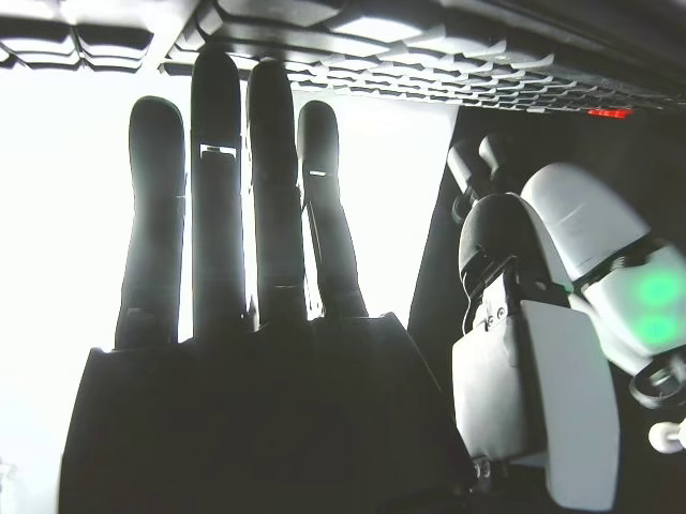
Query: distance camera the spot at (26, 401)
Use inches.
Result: 15.0 in
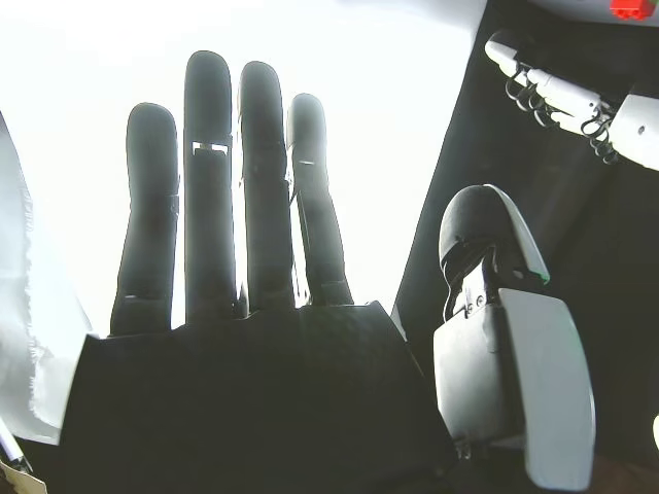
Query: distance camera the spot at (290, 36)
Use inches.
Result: 14.9 in
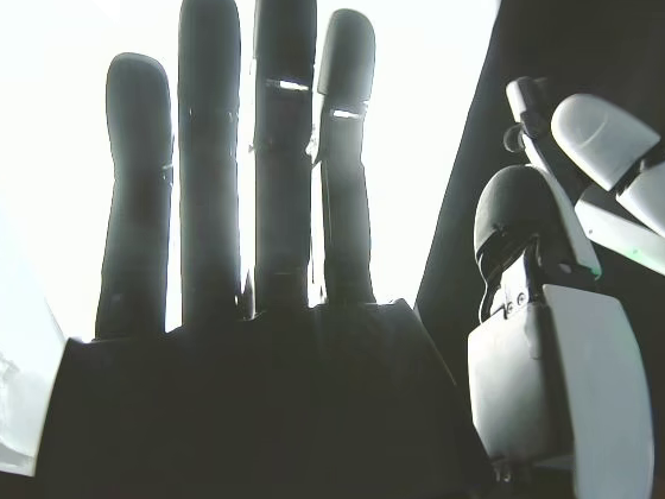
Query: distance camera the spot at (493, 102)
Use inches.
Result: 22.4 in
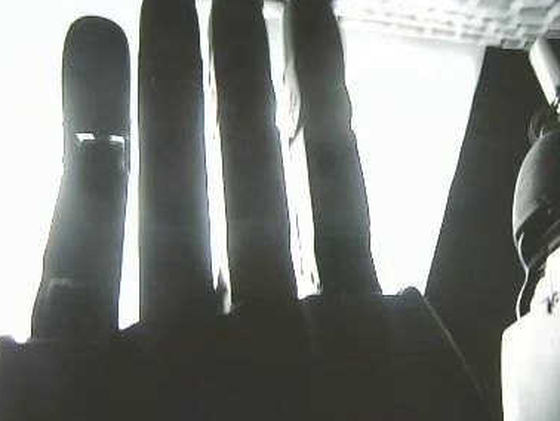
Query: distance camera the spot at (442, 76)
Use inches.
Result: 19.6 in
